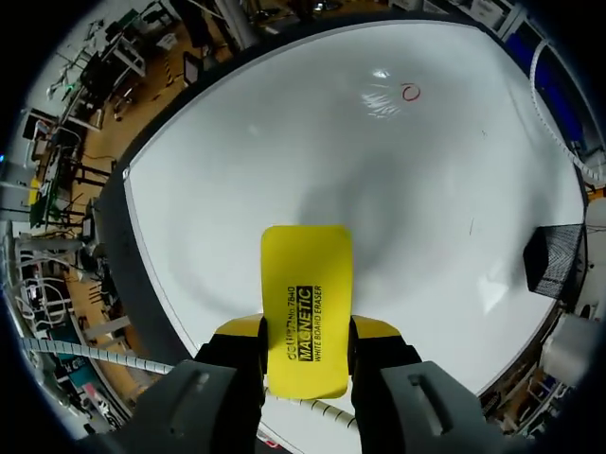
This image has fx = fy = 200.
The distance between the lens and the yellow eraser at pixel x=305, y=278 is 9 centimetres.
From the camera's viewpoint, the closer of the spot at pixel x=225, y=269 and the spot at pixel x=286, y=241 is the spot at pixel x=286, y=241.
The 3D distance between the yellow eraser at pixel x=305, y=278 and the spot at pixel x=286, y=241 comes to 2 centimetres.
Going straight from the spot at pixel x=258, y=273 to the spot at pixel x=234, y=183 covers 9 centimetres.
